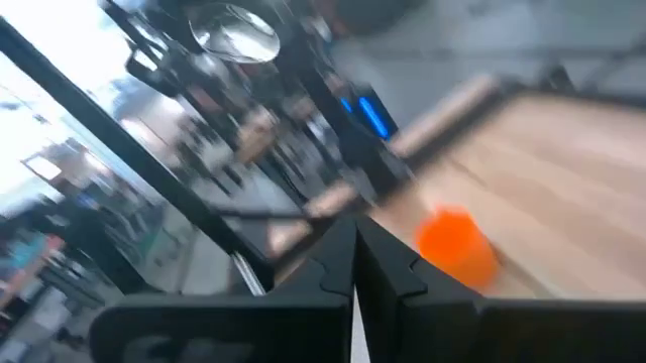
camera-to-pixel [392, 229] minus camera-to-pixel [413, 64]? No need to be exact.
-3.31 m.
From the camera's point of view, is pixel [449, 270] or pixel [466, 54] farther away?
Pixel [466, 54].
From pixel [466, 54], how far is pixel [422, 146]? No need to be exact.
2.90 m.
